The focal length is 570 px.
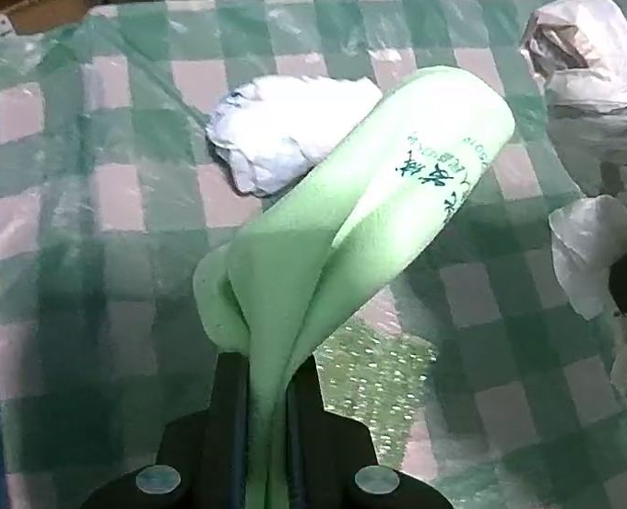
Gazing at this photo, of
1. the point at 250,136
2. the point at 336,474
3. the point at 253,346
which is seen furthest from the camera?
the point at 250,136

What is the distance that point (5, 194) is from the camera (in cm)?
25.7

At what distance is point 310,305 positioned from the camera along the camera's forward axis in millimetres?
119

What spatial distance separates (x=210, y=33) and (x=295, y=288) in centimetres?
23.7

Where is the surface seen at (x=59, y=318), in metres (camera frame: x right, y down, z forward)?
(-0.113, 0.030, 0.234)

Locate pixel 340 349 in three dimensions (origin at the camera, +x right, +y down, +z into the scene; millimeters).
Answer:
(13, 45, 266)

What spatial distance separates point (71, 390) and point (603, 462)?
10.66 inches

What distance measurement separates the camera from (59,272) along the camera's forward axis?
24.1 centimetres

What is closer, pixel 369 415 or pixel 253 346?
pixel 253 346

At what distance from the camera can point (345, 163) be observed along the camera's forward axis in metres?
0.131

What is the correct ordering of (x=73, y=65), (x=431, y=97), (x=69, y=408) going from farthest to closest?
(x=73, y=65) > (x=69, y=408) > (x=431, y=97)

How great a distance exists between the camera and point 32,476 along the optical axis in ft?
0.690

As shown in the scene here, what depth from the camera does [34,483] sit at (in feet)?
0.686

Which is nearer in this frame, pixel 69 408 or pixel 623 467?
pixel 69 408

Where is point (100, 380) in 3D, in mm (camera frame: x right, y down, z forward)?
(-89, 54, 224)

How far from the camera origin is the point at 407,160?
13.6 cm

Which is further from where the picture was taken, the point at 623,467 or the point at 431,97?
the point at 623,467

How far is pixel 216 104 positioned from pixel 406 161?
0.610ft

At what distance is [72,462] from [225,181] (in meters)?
0.154

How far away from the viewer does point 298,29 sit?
0.318 metres

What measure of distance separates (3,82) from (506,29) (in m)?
0.326

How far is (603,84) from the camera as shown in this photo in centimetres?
15.2

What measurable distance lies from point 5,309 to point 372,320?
17.7 cm
